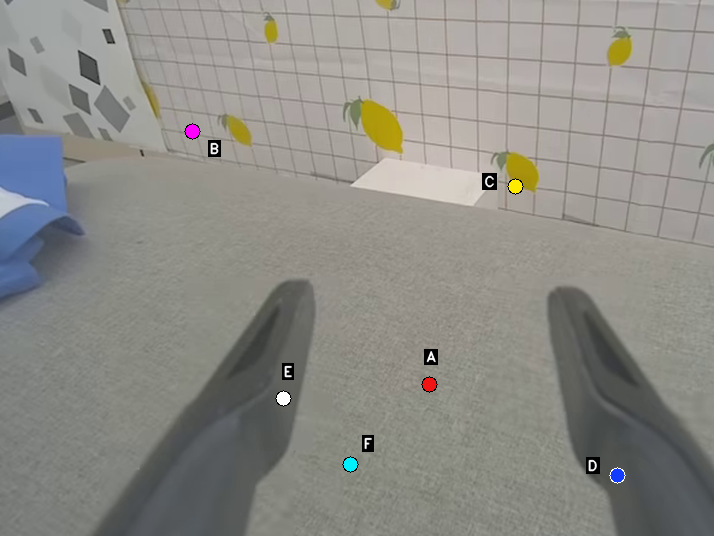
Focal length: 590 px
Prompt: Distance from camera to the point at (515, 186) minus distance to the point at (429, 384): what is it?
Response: ~662 millimeters.

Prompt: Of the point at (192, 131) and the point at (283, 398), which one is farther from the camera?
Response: The point at (192, 131).

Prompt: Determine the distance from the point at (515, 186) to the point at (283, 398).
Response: ~909 millimeters.

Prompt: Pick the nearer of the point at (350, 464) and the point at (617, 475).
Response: The point at (617, 475).

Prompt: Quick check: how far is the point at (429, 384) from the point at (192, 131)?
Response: ~1127 millimeters.

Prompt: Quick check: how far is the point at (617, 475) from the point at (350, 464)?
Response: ~187 millimeters.

